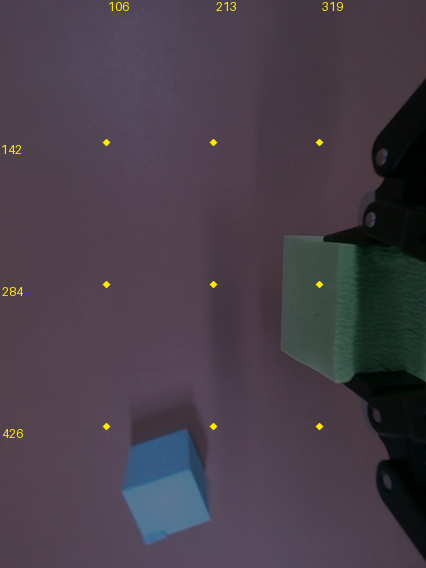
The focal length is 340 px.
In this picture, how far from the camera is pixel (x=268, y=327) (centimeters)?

33.2 cm.

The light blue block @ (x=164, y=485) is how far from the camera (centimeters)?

29.4 cm.

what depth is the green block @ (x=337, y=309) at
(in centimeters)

12.3 cm.

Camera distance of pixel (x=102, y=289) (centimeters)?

31.0 cm.

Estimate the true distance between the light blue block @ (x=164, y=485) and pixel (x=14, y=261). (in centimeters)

23.4 cm.

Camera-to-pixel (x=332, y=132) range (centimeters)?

29.8 cm.

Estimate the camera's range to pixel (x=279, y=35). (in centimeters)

27.8 cm.

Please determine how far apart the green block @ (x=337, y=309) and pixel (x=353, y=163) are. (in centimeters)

23.1 cm.

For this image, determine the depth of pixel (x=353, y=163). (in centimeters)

30.6 cm.

